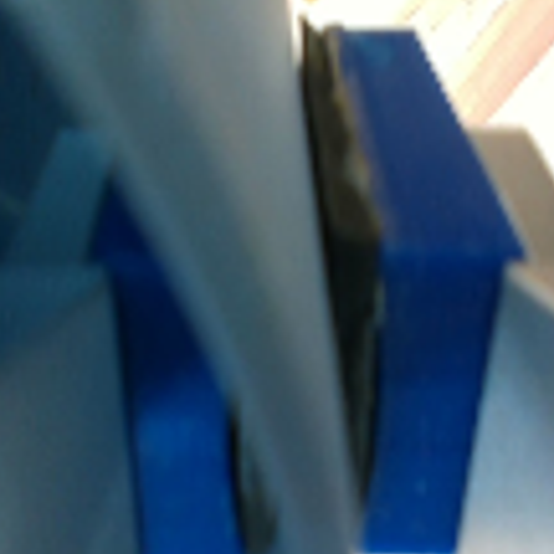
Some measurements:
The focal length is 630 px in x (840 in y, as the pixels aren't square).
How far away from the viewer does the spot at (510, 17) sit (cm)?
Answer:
about 37.1 cm
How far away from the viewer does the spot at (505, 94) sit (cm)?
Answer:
about 38.4 cm
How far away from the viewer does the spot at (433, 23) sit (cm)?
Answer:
about 36.6 cm
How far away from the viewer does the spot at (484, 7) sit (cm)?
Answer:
about 36.8 cm
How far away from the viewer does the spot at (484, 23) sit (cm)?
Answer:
about 37.0 cm
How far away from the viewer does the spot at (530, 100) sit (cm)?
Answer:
about 38.8 cm
